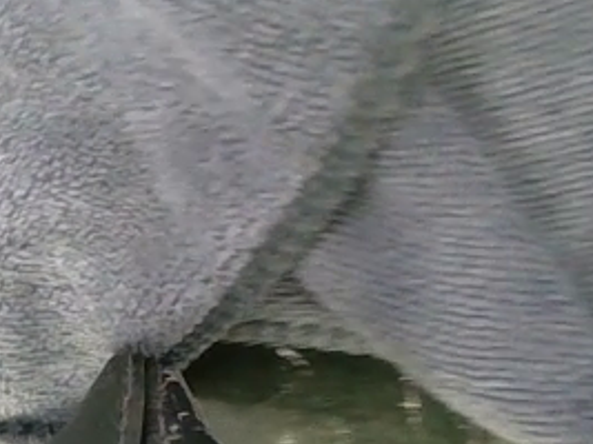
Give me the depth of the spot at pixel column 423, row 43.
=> 108 millimeters.
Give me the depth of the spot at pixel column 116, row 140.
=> 120 millimeters.
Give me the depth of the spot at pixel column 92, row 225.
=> 125 millimeters.
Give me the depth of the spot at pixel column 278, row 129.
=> 113 millimeters.
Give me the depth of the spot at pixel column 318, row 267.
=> 123 millimeters.
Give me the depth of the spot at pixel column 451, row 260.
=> 114 millimeters.
